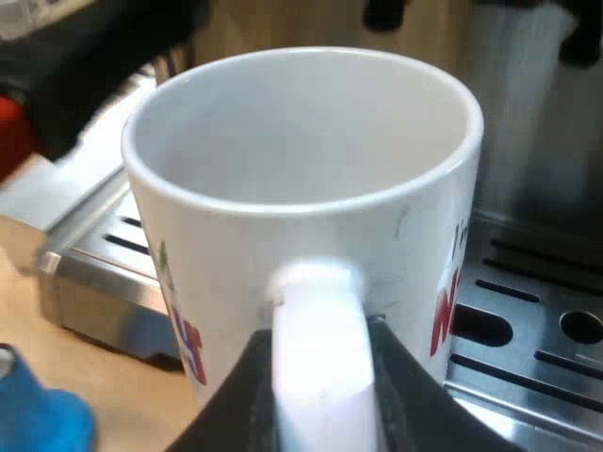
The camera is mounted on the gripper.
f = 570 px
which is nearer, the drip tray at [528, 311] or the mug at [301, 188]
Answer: The mug
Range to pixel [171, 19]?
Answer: 18.8 cm
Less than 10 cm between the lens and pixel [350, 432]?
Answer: Yes
